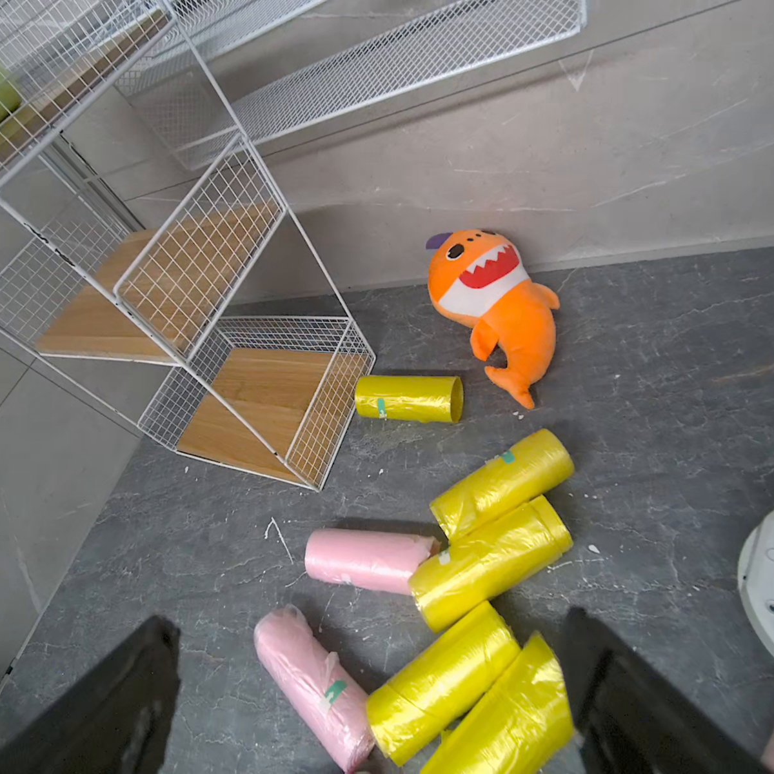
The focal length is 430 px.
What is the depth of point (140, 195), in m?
0.738
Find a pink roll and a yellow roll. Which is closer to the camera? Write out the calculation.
Pink roll: pixel (308, 673), depth: about 38.5 cm
Yellow roll: pixel (429, 694), depth: about 34.3 cm
Comparison: 34.3 < 38.5
Closer to the camera: yellow roll
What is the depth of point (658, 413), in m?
0.432
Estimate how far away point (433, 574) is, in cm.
38.5
